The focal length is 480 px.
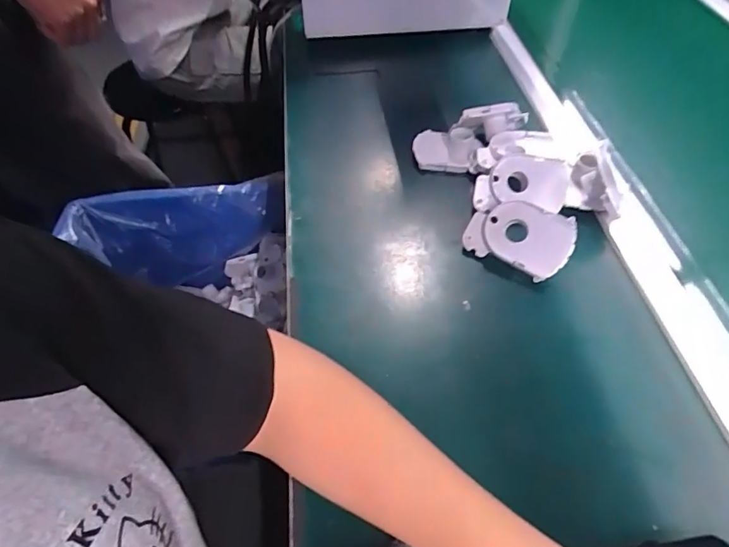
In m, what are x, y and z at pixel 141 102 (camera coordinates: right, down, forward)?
(-0.530, -0.408, 1.145)

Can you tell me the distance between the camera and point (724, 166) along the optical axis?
1.162 metres

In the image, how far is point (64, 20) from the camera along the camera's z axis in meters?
0.591

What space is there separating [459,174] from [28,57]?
0.586m

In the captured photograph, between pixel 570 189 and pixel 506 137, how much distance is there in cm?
10.0

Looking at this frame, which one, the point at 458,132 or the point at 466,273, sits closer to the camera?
the point at 466,273

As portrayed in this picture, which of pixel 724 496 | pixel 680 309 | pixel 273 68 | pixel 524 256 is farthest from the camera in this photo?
pixel 273 68

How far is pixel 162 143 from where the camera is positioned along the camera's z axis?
1486mm

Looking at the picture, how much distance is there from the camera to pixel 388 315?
1.523 ft

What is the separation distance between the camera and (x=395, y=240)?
1.740 ft

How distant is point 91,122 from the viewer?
0.719 metres

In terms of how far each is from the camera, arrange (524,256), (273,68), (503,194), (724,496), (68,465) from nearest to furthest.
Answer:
(68,465)
(724,496)
(524,256)
(503,194)
(273,68)

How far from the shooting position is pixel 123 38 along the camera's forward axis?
102.1 cm

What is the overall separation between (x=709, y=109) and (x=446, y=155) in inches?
33.99

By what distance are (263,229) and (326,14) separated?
1.172 ft

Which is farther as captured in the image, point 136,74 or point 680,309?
point 136,74

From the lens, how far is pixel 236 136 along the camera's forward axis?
1.336 meters

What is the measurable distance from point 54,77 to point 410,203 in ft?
1.731

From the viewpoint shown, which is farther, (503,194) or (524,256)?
(503,194)

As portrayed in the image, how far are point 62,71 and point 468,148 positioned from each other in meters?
0.572

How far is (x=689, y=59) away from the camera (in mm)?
1003

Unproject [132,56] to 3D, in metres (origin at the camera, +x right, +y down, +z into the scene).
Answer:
(-0.504, -0.472, 1.046)

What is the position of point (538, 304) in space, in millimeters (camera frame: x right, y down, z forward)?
(169, 30, 468)
